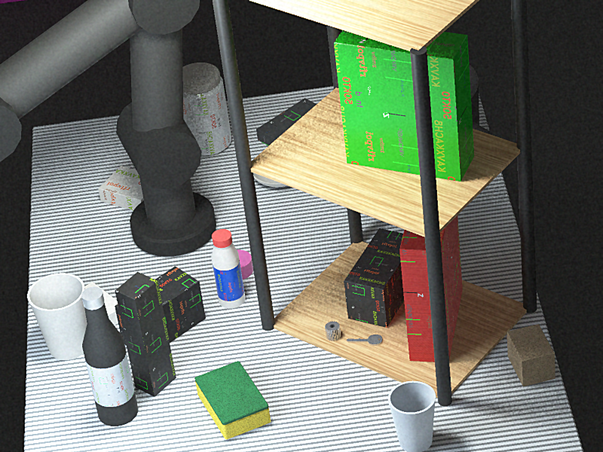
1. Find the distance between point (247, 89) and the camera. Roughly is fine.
~5.0 meters.
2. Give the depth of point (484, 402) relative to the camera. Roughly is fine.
~2.8 meters.
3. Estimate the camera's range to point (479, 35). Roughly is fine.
~5.1 meters.
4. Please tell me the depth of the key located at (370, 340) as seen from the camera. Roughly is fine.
~2.9 meters.
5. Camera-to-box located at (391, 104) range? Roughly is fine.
~2.7 meters.
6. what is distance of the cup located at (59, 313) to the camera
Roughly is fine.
~2.9 meters.
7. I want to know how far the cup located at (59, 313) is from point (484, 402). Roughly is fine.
~0.6 meters.
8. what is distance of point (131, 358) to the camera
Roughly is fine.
~2.9 meters.
